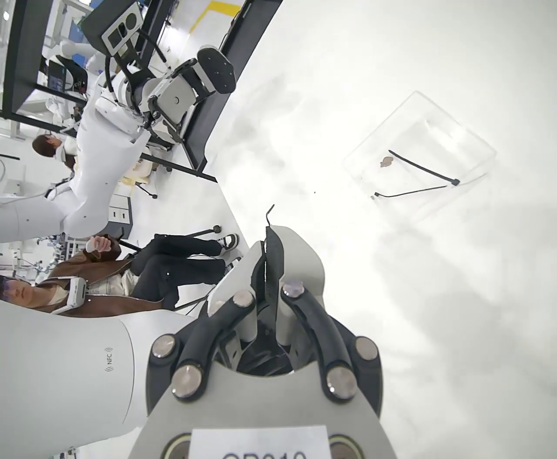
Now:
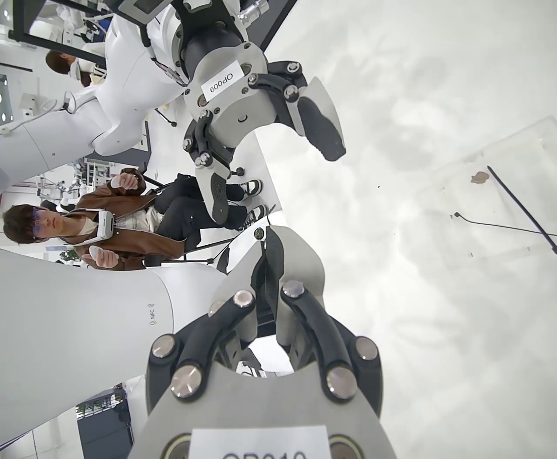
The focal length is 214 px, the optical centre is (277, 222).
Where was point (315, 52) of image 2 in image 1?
[256, 104]
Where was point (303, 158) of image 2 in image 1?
[255, 184]
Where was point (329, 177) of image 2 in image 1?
[277, 194]
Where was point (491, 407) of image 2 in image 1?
[473, 381]
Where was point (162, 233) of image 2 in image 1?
[137, 295]
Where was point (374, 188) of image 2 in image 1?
[313, 193]
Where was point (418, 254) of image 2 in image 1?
[358, 238]
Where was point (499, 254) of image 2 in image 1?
[420, 217]
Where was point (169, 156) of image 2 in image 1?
[149, 225]
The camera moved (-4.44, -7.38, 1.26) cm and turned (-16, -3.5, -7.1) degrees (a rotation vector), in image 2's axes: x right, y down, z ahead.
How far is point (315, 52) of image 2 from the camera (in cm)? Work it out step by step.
In image 1: (256, 104)
Lens distortion: too large to triangulate
Depth by eye: about 32.8 cm
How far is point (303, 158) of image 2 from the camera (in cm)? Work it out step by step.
In image 1: (255, 184)
Lens distortion: small
With the camera's turn undone = (255, 184) rotated by (16, 3.5, 7.1) degrees = (276, 116)
Shift in y = 116 - 158 = -42 px
Pixels from centre = 116 - 222 = -106 px
Depth = (focal length * move down - pixels from centre * move ahead) / shift = (214 * (-7.38) - (-106) * 1.26) / (-42) = (-1579.32 - (-133.56)) / (-42) = -1445.76 / (-42) = 34.4 cm
